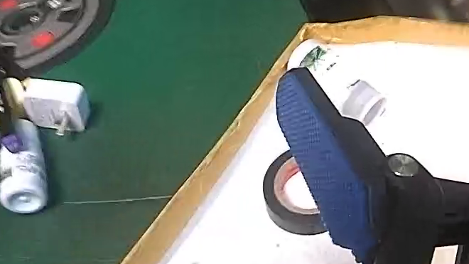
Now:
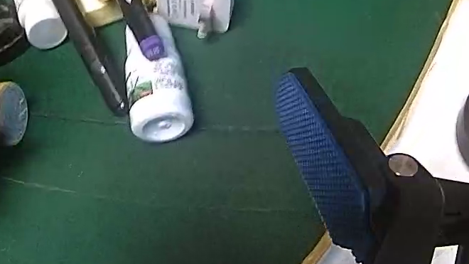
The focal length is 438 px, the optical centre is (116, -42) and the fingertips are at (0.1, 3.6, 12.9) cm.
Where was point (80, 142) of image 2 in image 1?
out of view
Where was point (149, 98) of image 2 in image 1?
[9, 179]
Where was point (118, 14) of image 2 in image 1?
out of view
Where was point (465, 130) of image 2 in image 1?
[264, 195]
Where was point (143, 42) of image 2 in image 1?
[4, 139]
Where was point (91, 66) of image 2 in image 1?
out of view
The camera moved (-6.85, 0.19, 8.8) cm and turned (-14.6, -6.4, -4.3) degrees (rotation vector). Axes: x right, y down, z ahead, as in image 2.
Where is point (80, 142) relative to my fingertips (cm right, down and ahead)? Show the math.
In image 1: out of view, so can't triangulate
Estimated depth: about 24.8 cm
Right of the camera: about -2.2 cm
Down from the camera: about 11.1 cm
Offset = (right, down, depth) - fingertips = (-2.2, 11.1, 24.8) - (0.1, 3.6, 12.9) = (-2.3, 7.5, 11.9) cm
Would the fingertips close on that exact spot? no
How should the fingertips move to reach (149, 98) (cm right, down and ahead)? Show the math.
In image 1: (9, 179)
Lens distortion: too large to triangulate
Estimated depth: about 22.4 cm
Right of the camera: about 1.7 cm
Down from the camera: about 7.4 cm
Offset = (right, down, depth) - fingertips = (1.7, 7.4, 22.4) - (0.1, 3.6, 12.9) = (1.6, 3.8, 9.5) cm
Would the fingertips close on that exact spot? no
